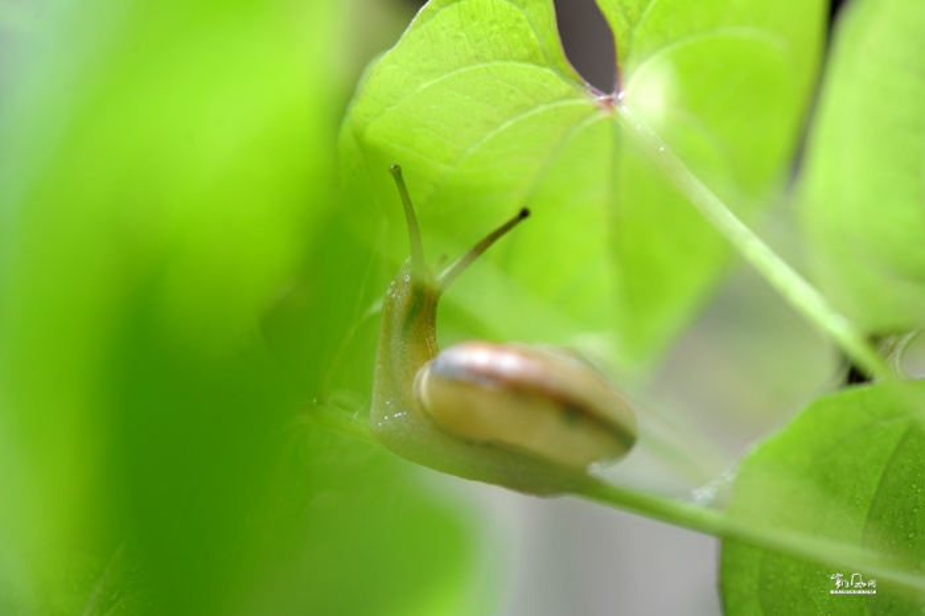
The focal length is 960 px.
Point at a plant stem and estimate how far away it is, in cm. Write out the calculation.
Pixel: (757, 250)
Endpoints: (617, 107), (889, 380)
Size in the image = sqrt((889 - 617)^2 + (380 - 107)^2) = 385 px
True size: about 2.5 cm
Distance from the camera = focal length * true size / size in the image = 960 * 2.5 / 385 = 6.2 cm
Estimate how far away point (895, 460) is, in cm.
5.6
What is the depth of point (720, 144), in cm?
8.1
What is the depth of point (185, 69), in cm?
4.6
